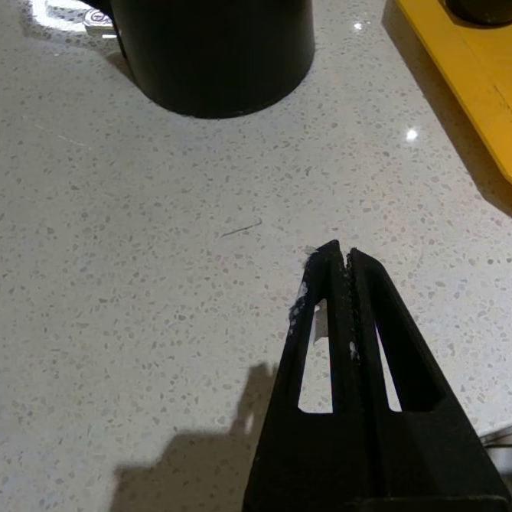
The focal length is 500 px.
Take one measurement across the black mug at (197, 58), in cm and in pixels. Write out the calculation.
Actual span ≈ 12.3 cm
Edges: (125, 58), (312, 58)
Span in the image = 312 − 125 = 187 px
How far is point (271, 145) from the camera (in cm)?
32.7
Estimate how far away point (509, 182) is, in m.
0.28
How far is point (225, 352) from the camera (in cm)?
26.8
